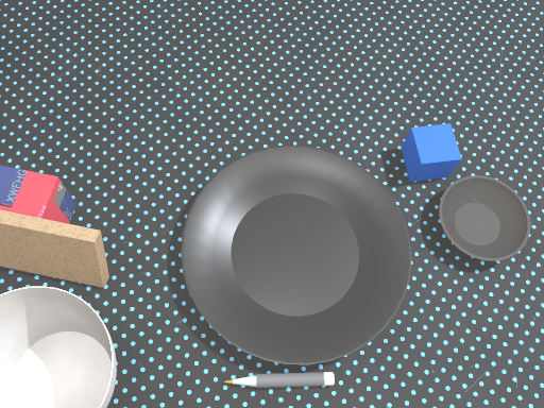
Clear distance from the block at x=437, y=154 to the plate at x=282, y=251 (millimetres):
41
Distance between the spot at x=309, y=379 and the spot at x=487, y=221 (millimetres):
266
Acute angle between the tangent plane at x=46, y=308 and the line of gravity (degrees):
12
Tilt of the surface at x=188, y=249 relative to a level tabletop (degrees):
23
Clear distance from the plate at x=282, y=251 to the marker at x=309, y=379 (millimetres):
15
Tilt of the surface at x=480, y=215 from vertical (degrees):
90
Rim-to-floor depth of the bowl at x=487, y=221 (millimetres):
21
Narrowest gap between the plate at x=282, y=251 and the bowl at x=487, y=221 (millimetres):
38
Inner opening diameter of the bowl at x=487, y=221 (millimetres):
93
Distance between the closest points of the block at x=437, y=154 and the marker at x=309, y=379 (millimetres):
234
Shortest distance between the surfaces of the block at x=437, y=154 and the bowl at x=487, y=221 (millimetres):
14
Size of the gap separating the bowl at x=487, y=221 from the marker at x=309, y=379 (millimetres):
184
